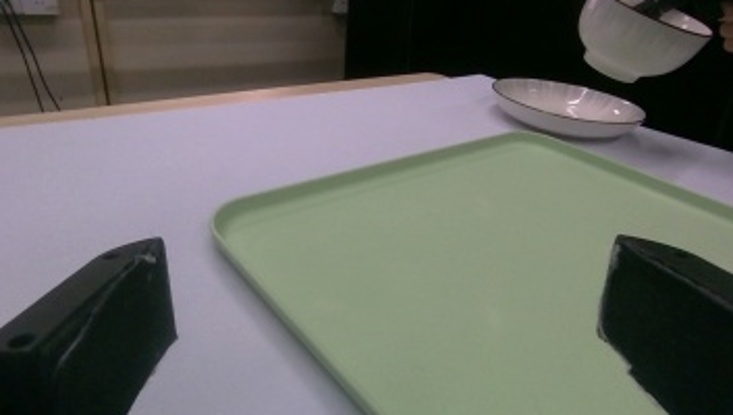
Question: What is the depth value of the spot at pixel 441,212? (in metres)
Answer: 0.329 metres

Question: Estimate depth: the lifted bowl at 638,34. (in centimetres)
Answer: 43.5 centimetres

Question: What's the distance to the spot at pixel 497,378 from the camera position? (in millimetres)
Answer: 203 millimetres

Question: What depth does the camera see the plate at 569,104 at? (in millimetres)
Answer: 625 millimetres

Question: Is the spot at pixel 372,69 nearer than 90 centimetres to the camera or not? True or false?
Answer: False

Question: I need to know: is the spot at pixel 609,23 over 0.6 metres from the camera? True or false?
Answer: False

